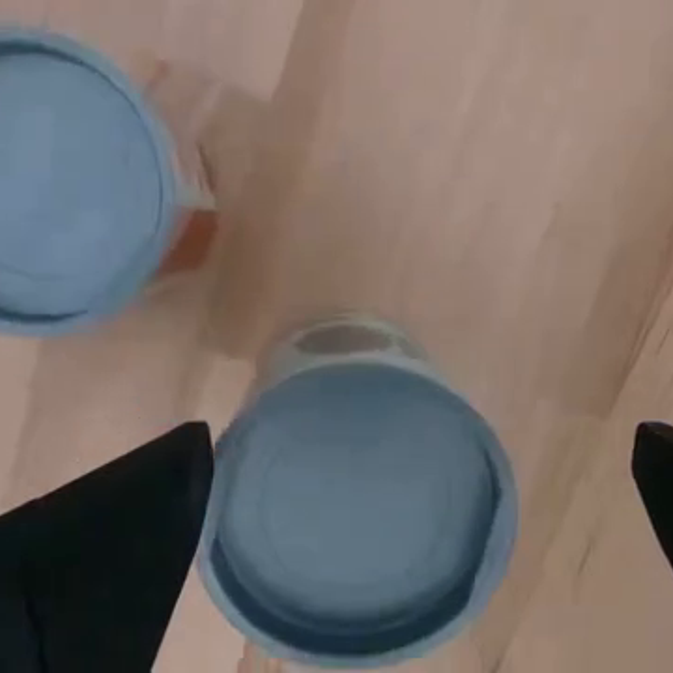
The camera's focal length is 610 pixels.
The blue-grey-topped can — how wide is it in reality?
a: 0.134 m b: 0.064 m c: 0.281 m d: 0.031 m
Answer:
b
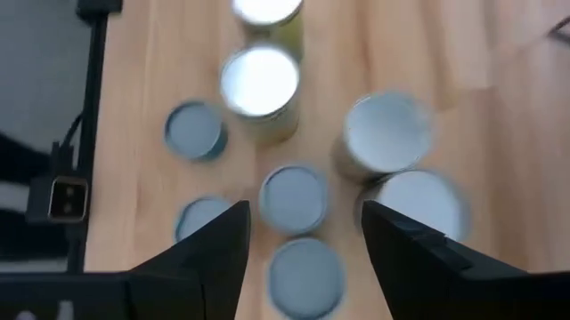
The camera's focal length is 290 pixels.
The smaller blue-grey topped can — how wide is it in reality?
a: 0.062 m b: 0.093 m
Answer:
a
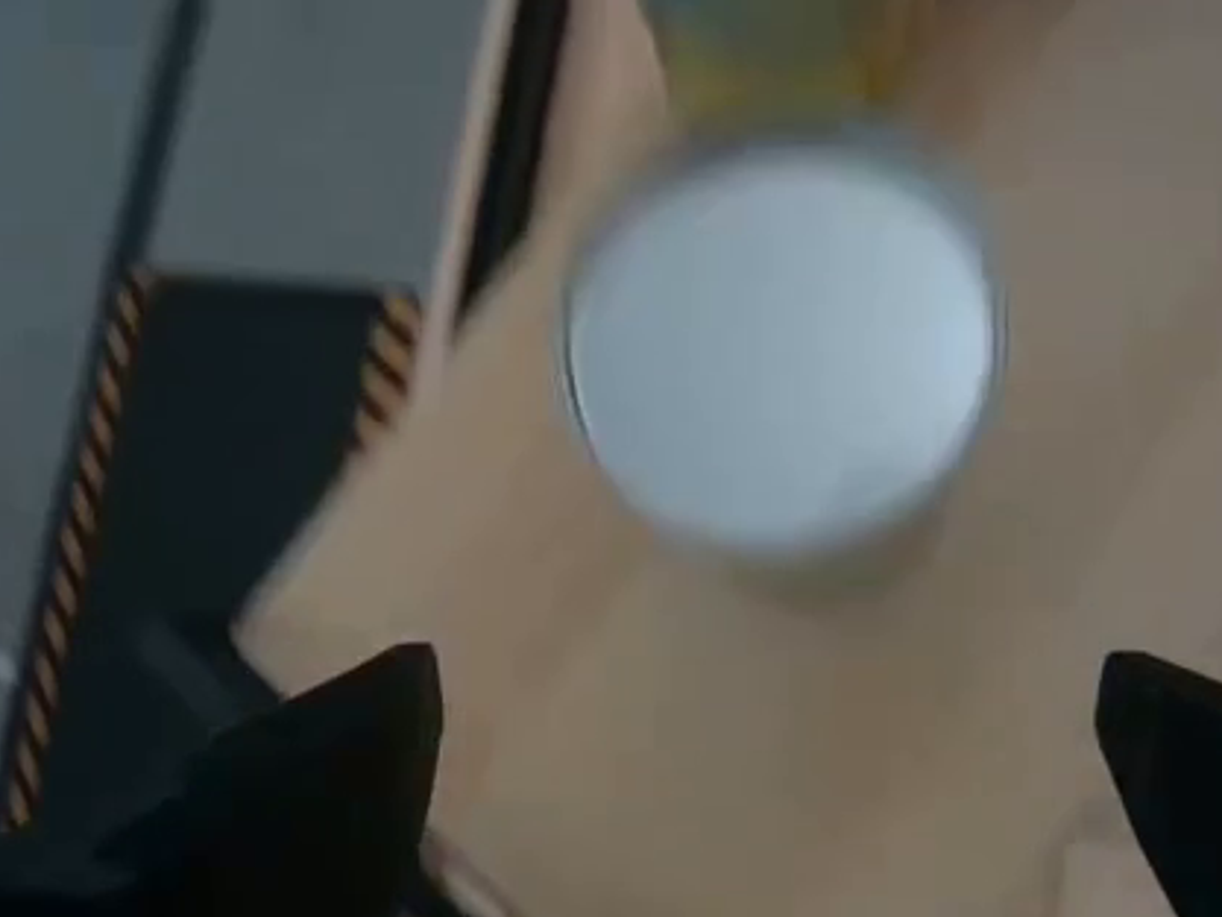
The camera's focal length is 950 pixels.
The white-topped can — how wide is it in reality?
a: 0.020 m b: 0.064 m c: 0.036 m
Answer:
b
